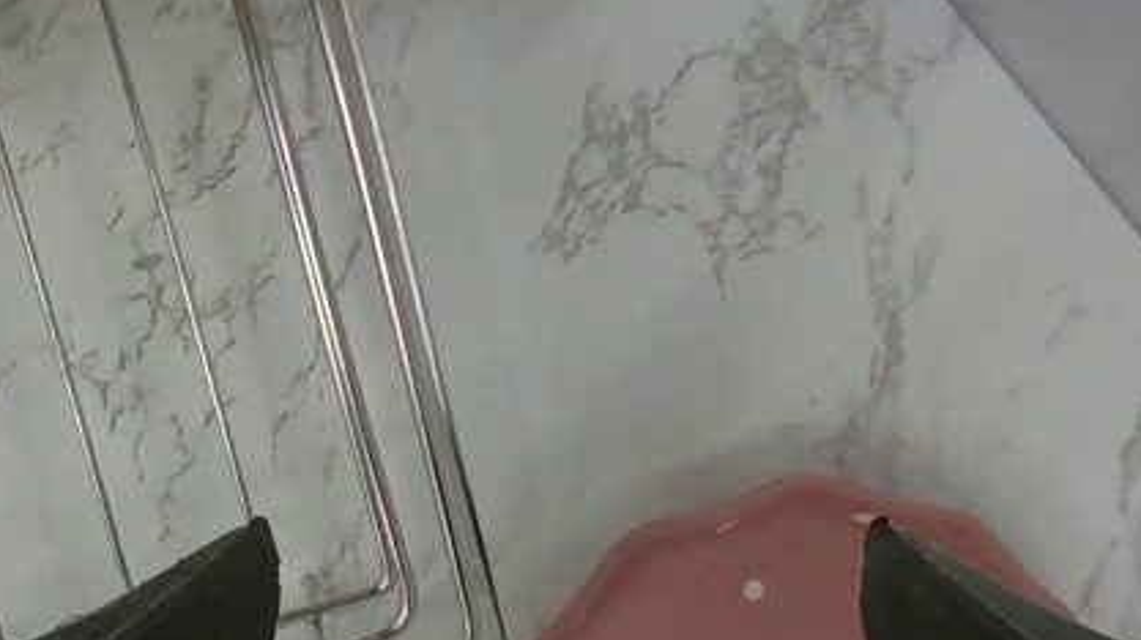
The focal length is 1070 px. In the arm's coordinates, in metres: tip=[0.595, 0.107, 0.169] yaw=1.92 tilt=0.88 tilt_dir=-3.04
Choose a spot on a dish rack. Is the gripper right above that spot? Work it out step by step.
Dish rack: pixel (387, 603)
Where the gripper would land: (422, 481)
Offset right in the image ≈ -0.009 m
Offset up in the image ≈ -0.033 m
Image right, in the arm's axes = (cos(yaw), sin(yaw)) = (cos(1.92), sin(1.92)) = (-0.342, 0.940)
Image up, in the arm's axes = (-sin(yaw), cos(yaw)) = (-0.940, -0.342)
Move = offset right · image right + offset up · image up = -0.009 · (-0.342, 0.940) + (-0.033) · (-0.940, -0.342) = (0.034, 0.003) m
New position = tip + move = (0.595, 0.107) + (0.034, 0.003) = (0.629, 0.110) m
Distance to move = √(0.034² + 0.003²) = 0.034 m
Lined up (within 0.02 m)? 0.034 ≥ 0.02, so no
